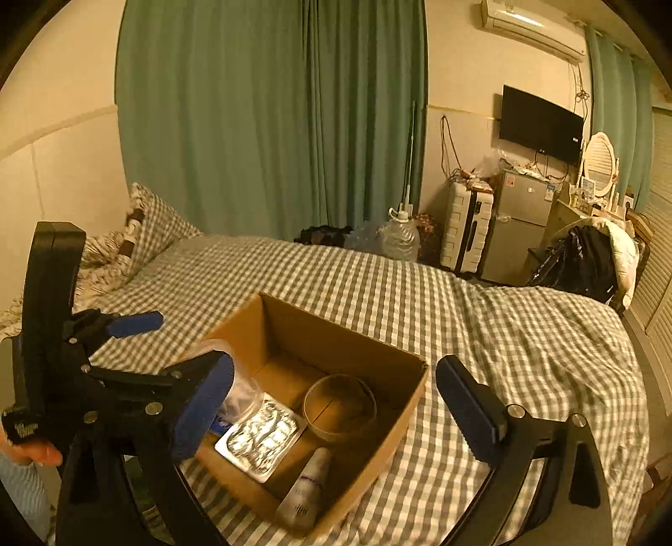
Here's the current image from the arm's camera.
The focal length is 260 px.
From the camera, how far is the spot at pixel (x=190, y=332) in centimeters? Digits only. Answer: 39.6
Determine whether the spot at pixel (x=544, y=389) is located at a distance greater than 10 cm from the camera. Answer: yes
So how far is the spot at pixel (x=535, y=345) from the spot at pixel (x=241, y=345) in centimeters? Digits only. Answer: 44.0
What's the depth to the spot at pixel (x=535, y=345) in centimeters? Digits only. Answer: 31.6
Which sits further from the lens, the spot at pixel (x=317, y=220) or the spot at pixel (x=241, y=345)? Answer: spot at pixel (x=317, y=220)
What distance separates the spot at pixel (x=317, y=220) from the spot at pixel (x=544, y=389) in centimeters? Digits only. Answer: 217.6
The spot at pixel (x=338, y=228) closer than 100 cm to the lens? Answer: no
